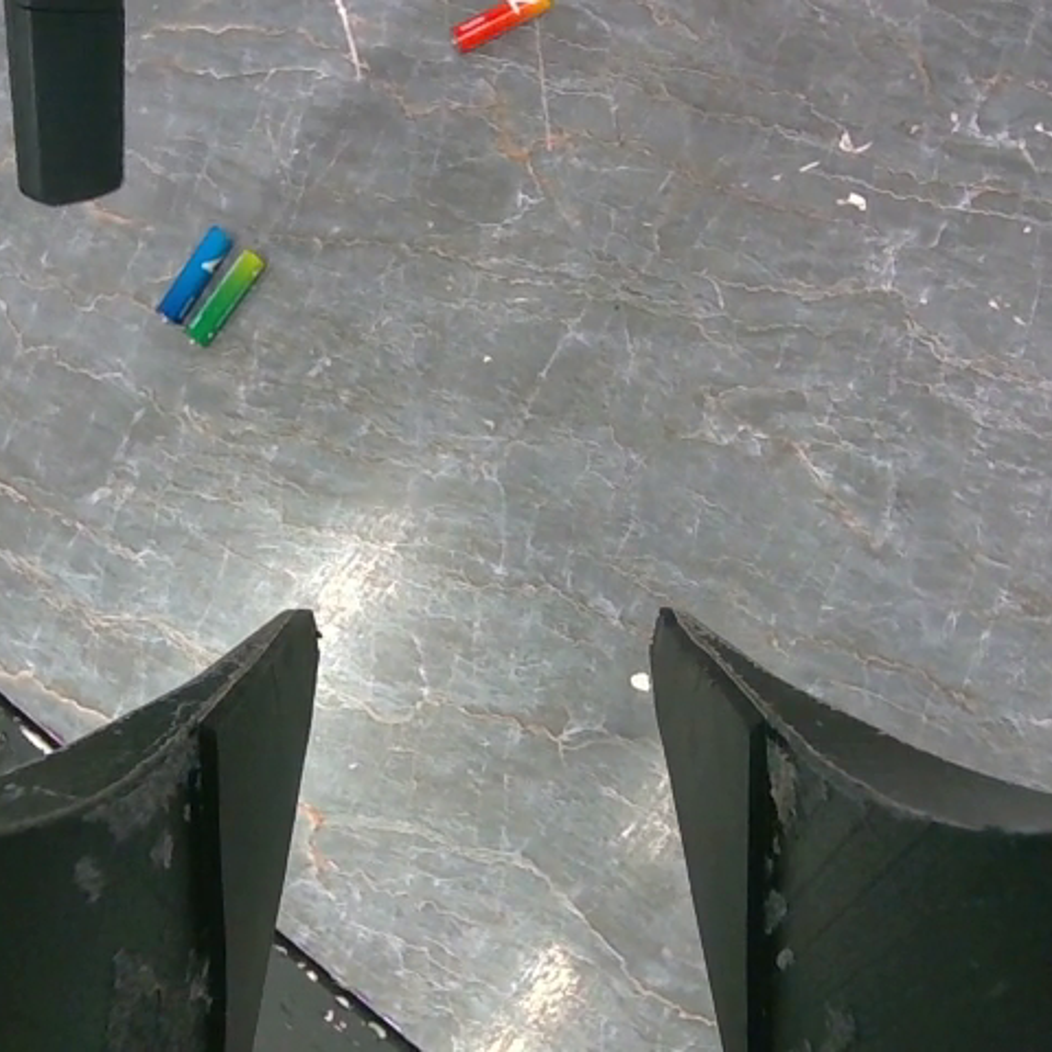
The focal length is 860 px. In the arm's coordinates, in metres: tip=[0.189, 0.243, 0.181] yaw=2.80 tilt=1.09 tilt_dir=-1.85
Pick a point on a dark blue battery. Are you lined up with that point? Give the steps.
Dark blue battery: at (218, 242)
Spot straight below the gripper: (540, 667)
Offset right in the picture ≈ -0.127 m
Offset up in the picture ≈ 0.172 m
Picture right, in the arm's axes = (cos(yaw), sin(yaw)) = (cos(2.80), sin(2.80)) = (-0.942, 0.335)
Picture up, in the arm's axes = (-sin(yaw), cos(yaw)) = (-0.335, -0.942)
Move = offset right × picture right + offset up × picture up = -0.127 × (-0.942, 0.335) + 0.172 × (-0.335, -0.942) = (0.062, -0.205) m
New position = tip + move = (0.189, 0.243) + (0.062, -0.205) = (0.251, 0.038) m
Distance to move = √(0.062² + (-0.205)²) = 0.214 m
Lined up (within 0.02 m)? 0.214 ≥ 0.02, so no
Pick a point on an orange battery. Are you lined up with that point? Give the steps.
Orange battery: at (470, 33)
Spot straight below the gripper: (540, 667)
Offset right in the picture ≈ -0.023 m
Offset up in the picture ≈ 0.257 m
Picture right, in the arm's axes = (cos(yaw), sin(yaw)) = (cos(2.80), sin(2.80)) = (-0.942, 0.335)
Picture up, in the arm's axes = (-sin(yaw), cos(yaw)) = (-0.335, -0.942)
Move = offset right × picture right + offset up × picture up = -0.023 × (-0.942, 0.335) + 0.257 × (-0.335, -0.942) = (-0.064, -0.250) m
New position = tip + move = (0.189, 0.243) + (-0.064, -0.250) = (0.125, -0.007) m
Distance to move = √((-0.064)² + (-0.250)²) = 0.258 m
Lined up (within 0.02 m)? 0.258 ≥ 0.02, so no
